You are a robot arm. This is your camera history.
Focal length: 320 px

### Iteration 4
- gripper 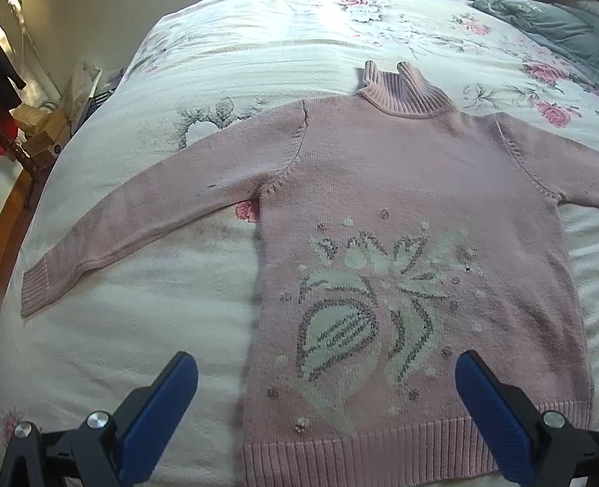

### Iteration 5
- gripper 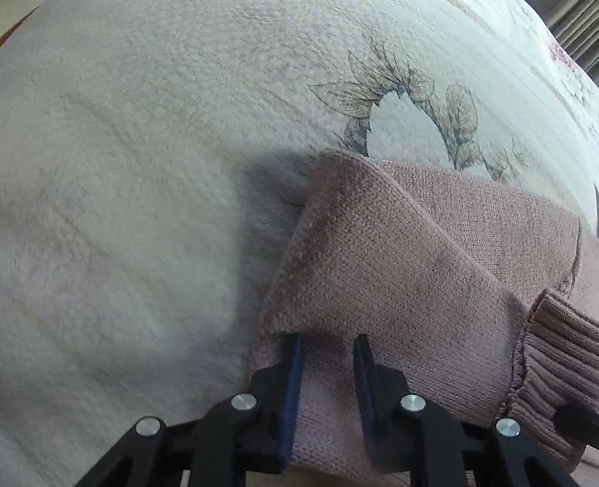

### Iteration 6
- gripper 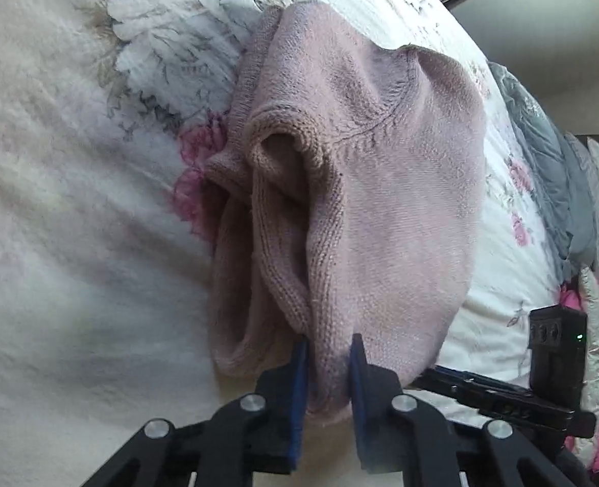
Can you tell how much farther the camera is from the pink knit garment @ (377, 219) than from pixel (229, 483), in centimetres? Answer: 11.2 cm
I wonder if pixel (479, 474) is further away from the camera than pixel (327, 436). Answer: No
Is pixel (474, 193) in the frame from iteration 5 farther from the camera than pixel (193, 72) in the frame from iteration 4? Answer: No
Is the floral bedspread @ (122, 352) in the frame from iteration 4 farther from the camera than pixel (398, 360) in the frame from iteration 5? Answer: Yes
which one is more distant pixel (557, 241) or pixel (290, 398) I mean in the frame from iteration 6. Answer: Pixel (557, 241)
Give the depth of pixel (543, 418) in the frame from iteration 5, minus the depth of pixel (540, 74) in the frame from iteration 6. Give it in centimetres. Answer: -125.9 cm
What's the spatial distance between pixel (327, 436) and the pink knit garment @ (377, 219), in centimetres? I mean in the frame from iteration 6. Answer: 14.3 cm
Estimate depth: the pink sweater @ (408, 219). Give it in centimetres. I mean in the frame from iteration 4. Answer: 38.5 cm
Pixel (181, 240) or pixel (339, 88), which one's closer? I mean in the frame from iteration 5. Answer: Pixel (181, 240)
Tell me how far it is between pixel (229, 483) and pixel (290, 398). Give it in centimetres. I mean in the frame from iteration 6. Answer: 3.5 cm
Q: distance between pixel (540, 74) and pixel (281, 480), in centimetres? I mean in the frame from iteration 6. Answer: 234.5 cm
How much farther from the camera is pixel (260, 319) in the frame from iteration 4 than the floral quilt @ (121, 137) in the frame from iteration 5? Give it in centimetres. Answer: 19.0 cm
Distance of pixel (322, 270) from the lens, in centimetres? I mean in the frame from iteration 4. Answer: 34.3 cm
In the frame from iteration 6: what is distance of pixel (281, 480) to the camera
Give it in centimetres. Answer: 14.3 cm
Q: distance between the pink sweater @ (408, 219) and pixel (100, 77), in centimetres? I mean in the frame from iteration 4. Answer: 221.4 cm
